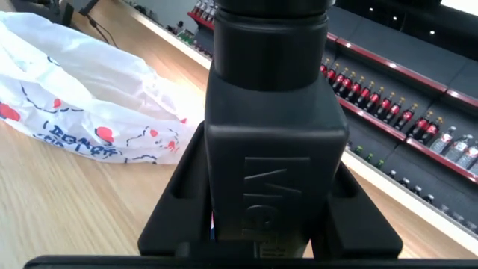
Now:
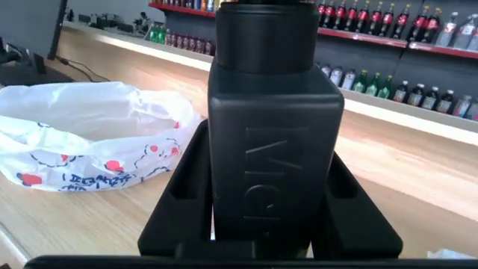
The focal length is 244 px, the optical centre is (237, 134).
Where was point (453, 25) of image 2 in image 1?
[449, 137]
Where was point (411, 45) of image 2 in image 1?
[407, 140]
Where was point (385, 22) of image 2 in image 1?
[392, 111]
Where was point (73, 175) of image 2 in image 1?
[56, 127]
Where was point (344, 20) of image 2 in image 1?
[357, 95]
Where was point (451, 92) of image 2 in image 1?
[431, 197]
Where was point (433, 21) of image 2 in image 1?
[433, 127]
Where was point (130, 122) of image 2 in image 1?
[134, 101]
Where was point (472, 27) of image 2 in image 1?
[465, 145]
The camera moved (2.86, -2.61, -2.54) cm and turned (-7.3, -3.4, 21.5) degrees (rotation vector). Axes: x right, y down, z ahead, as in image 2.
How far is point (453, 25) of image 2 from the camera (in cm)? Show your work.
Same point in image 1: (449, 137)
Lens distortion: small
With the camera's turn undone = (449, 137) rotated by (7.3, 3.4, -21.5) degrees = (461, 18)
Shift in x = 461 - 453 = 8 px, too small to triangulate
Estimated depth ≈ 143.2 cm
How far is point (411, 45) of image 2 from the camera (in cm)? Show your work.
Same point in image 1: (407, 140)
Lens distortion: small
With the camera's turn undone = (407, 140) rotated by (7.3, 3.4, -21.5) degrees = (417, 39)
Shift in x = 417 - 411 = 6 px, too small to triangulate
Estimated depth ≈ 155.0 cm
